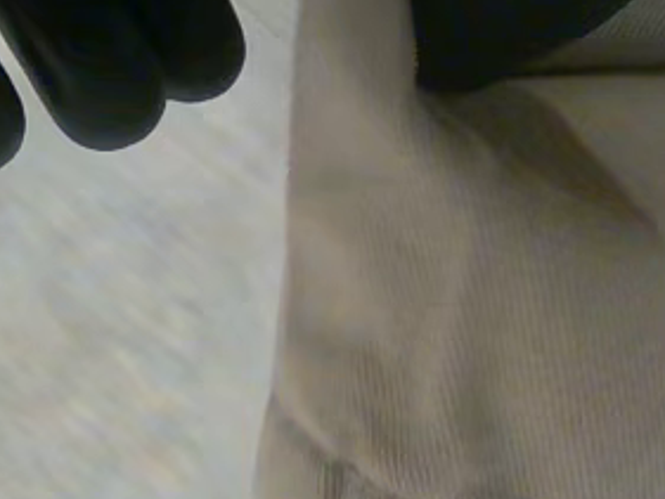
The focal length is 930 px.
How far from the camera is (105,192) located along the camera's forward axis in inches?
26.68

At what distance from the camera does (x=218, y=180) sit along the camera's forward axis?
69.5cm

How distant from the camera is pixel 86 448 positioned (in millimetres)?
685

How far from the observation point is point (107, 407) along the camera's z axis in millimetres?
686

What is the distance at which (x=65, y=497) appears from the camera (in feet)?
2.241

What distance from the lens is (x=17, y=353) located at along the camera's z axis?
0.671 m

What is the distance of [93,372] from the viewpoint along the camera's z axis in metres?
0.682

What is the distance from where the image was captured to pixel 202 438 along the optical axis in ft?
2.301

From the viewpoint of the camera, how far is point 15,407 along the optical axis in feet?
2.206
